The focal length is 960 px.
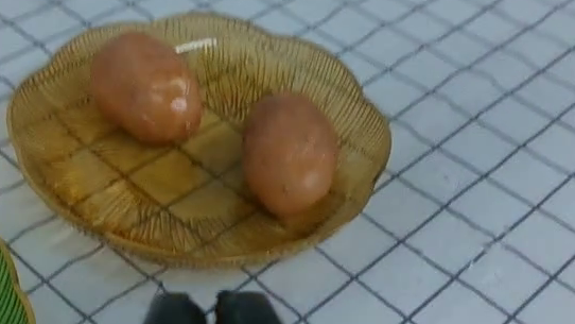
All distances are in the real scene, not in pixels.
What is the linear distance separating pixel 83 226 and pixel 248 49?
0.229m

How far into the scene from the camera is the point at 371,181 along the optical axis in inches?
24.31

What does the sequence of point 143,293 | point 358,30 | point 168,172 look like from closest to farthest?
point 143,293 < point 168,172 < point 358,30

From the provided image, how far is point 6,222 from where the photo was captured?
588 mm

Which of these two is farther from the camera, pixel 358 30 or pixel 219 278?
pixel 358 30

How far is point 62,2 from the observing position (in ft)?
2.613

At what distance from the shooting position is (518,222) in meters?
0.659

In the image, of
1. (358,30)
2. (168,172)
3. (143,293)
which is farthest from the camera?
(358,30)

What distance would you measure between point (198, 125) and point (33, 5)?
0.741ft

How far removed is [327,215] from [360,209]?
0.036 meters

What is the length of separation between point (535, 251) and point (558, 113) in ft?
0.552

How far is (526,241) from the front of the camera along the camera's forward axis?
64.6 cm

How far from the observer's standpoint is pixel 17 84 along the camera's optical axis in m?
0.702

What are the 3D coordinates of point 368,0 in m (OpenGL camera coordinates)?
(0.073, 0.145, -0.868)

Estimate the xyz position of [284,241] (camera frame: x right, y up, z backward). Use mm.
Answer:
(-2, -50, -610)

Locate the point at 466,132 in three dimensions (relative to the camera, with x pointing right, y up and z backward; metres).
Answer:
(0.132, 0.023, -0.731)

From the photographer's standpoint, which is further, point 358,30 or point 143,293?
point 358,30

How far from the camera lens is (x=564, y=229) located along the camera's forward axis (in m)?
0.660

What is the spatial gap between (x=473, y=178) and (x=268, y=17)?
0.240 m

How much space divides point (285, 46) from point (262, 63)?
22 millimetres

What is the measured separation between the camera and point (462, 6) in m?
0.879

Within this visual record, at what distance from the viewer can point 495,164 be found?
27.79 inches
